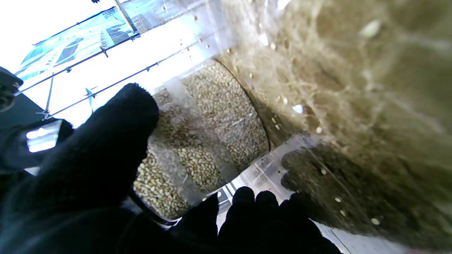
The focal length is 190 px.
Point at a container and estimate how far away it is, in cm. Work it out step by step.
Location: (207, 140)
Edges: (155, 93), (221, 186)
Apparent size = √((221 − 155)² + (186 − 93)²) = 114 px
True size ≈ 6.4 cm
Distance from the camera = focal length × true size / apparent size = 190 × 6.4 / 114 = 10.7 cm
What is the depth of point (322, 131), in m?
0.07
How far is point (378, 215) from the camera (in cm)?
6.6
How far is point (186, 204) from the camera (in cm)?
10.1
